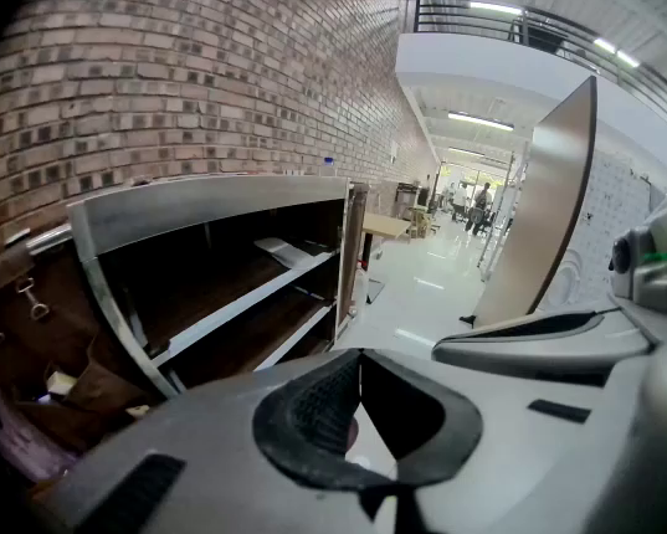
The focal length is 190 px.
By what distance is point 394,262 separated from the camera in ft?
8.576

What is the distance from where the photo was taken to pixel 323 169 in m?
0.651

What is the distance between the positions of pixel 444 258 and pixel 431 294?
1329 mm

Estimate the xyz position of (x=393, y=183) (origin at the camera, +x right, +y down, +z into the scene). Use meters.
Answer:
(0.974, -1.416, 2.851)

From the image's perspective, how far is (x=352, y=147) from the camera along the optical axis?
151.8cm

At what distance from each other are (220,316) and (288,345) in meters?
0.368

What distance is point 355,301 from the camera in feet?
4.673

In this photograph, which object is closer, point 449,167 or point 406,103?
point 406,103

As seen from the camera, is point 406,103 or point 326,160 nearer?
point 326,160

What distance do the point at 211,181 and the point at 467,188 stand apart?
5.441 m

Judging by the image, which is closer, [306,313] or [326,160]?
[326,160]

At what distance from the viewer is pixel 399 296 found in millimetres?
1912

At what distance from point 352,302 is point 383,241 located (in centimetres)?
211.4

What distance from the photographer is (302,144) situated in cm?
105.9

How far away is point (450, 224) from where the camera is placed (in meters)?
4.067

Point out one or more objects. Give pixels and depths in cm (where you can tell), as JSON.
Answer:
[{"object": "brown bag", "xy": [16, 308]}, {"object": "slipper", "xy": [277, 250], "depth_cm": 72.1}]

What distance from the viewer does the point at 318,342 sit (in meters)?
1.093

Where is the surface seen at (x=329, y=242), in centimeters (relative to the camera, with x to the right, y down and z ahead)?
(-1.8, -11.1, 85.3)
